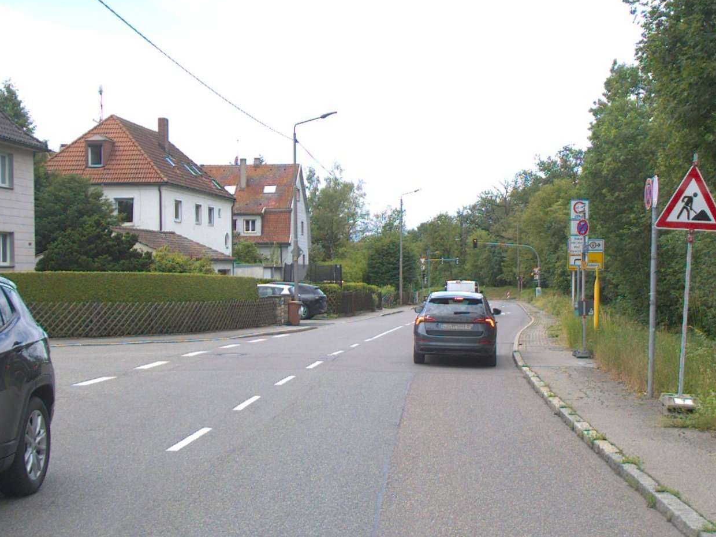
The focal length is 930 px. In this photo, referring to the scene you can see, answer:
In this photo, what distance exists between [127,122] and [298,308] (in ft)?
83.3

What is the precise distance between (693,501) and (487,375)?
10626 millimetres

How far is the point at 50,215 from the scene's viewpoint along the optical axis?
46034 mm

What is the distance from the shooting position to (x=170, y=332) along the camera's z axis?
28.8 m

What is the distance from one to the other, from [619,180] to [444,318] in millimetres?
30071

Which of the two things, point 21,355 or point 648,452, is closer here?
point 21,355

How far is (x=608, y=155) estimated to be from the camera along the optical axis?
43011mm

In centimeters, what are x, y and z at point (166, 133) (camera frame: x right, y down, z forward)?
(-1196, -804, 5898)

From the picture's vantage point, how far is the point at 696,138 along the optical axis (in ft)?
56.6

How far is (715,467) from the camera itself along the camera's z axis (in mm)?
7744

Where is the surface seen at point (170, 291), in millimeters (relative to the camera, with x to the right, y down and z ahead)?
(-5775, 674, 28944)

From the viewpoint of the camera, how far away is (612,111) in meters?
46.4

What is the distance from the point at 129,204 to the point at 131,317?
30.3m

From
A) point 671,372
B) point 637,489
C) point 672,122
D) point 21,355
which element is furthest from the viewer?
point 672,122

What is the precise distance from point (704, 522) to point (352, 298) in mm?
47430

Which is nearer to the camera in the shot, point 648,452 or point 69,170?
point 648,452

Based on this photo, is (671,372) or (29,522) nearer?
(29,522)

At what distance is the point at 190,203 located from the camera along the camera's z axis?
185 feet

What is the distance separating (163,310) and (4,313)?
22051 millimetres

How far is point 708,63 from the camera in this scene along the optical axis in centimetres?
1602

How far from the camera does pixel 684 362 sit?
11499 mm

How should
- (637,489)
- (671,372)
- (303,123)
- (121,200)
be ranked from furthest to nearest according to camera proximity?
(121,200) > (303,123) > (671,372) > (637,489)

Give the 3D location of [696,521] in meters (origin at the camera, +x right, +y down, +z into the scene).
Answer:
(2.21, 1.58, 5.98)
